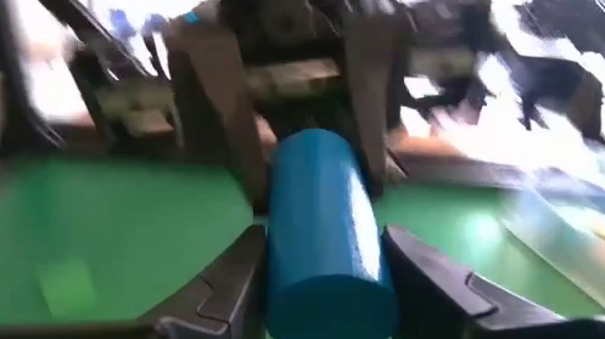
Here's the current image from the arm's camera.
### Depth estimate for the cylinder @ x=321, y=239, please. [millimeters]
84 mm

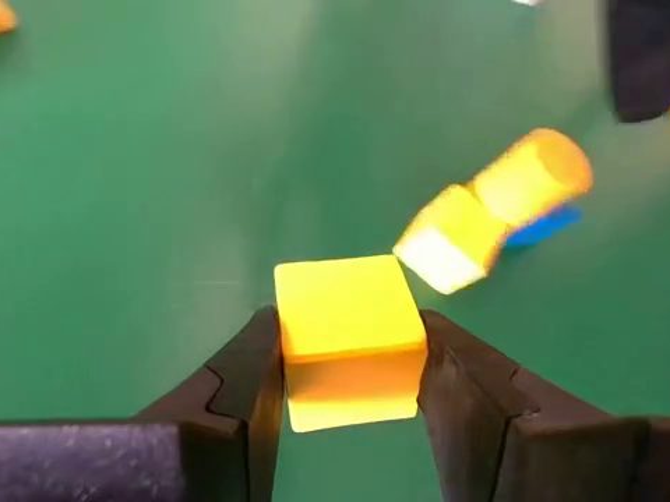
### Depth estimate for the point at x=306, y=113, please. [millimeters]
218 mm

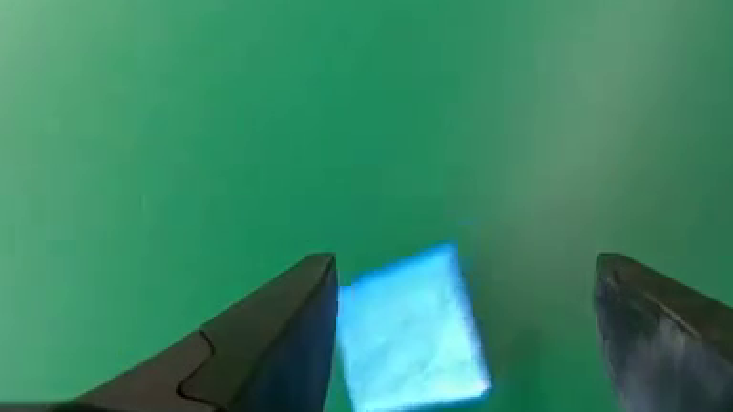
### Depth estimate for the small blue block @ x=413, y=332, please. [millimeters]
133 mm

